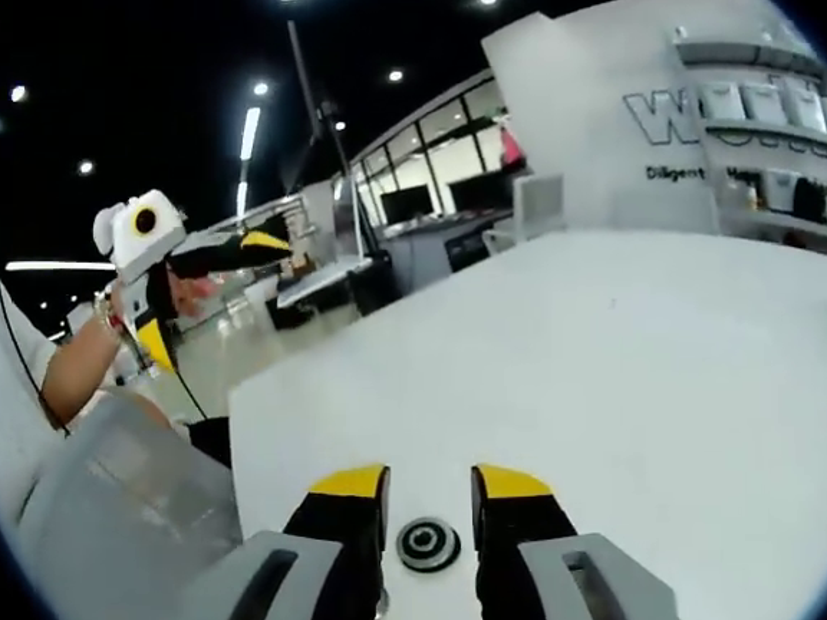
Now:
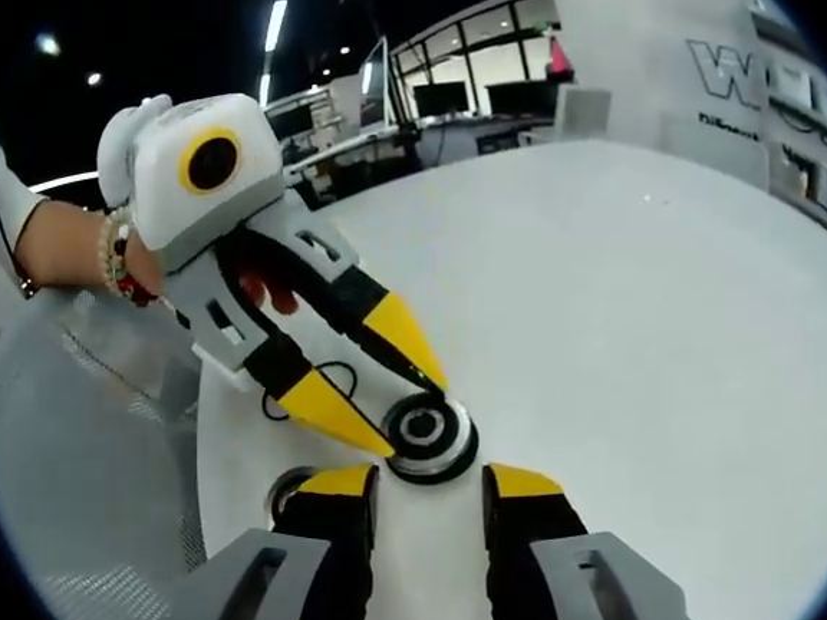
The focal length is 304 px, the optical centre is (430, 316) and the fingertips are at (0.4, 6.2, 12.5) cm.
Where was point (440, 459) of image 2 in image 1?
[436, 557]
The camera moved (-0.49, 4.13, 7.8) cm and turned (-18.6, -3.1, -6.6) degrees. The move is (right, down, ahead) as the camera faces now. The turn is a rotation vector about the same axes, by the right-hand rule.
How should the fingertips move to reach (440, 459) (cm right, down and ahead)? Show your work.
In image 1: (436, 557)
Lens distortion: too large to triangulate
Depth ≈ 11.3 cm
Right of the camera ≈ 0.4 cm
Down from the camera ≈ 5.8 cm
Offset = (right, down, depth) − fingertips = (0.4, 5.8, 11.3) − (0.4, 6.2, 12.5) = (0.0, -0.4, -1.2) cm
Is that point where the fingertips would close? yes
